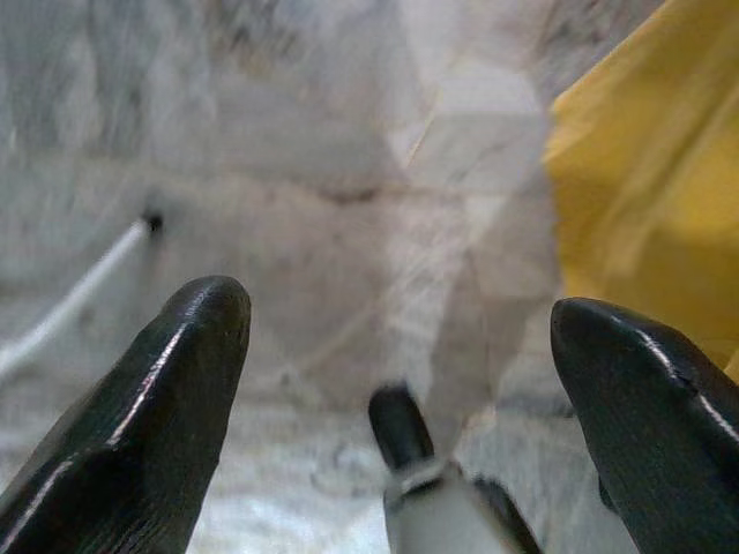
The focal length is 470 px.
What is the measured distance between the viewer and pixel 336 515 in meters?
0.621

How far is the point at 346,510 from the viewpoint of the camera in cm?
62.2

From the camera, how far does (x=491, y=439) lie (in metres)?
0.639

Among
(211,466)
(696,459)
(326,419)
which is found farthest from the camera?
(326,419)

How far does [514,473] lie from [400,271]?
0.319 metres

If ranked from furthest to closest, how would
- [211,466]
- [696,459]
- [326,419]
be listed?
[326,419] > [211,466] > [696,459]

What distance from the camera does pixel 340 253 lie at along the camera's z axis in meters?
0.672

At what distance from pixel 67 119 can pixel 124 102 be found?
0.287ft

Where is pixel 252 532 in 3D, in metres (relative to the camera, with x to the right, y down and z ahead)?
(-0.161, 0.338, 0.618)

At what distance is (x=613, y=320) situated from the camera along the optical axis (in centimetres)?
8.0

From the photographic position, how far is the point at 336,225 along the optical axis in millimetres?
676

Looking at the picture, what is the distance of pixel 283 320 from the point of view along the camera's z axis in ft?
2.159

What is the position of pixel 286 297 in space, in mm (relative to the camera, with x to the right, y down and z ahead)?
(-122, 26, 662)

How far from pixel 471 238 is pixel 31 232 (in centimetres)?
63.6

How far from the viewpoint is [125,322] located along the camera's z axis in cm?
65.1

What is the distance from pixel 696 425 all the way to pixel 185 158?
2.392 ft

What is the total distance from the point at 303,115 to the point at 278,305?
28.5cm

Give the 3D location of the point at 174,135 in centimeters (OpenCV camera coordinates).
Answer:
(-29.5, -21.4, 69.0)

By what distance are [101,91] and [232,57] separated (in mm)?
206

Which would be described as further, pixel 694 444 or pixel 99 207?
pixel 99 207

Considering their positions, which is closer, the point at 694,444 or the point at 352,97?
the point at 694,444

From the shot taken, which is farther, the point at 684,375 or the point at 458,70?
the point at 458,70

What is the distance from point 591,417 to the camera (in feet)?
0.281
